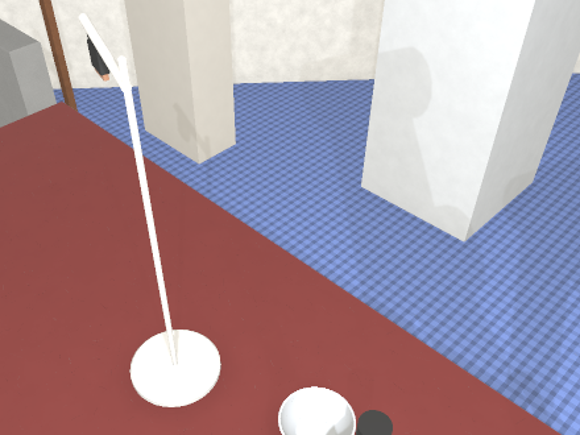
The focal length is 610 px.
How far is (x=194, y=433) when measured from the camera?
83.8cm

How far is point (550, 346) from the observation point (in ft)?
6.96

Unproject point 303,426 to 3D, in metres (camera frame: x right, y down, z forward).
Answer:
(0.019, 0.294, 0.848)

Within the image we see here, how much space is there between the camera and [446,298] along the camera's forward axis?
227.4 centimetres

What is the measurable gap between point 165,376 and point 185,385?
0.04 m

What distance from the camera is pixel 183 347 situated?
93.4 centimetres

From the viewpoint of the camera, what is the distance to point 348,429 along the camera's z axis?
0.83 m

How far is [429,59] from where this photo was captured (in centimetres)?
222.5

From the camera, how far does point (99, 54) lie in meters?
0.66

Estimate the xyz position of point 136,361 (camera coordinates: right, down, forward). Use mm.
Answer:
(-236, 222, 910)

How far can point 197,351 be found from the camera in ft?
3.05

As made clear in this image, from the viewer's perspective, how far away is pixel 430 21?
2151mm

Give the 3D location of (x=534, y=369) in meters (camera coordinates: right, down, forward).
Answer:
(0.796, 0.501, 2.044)
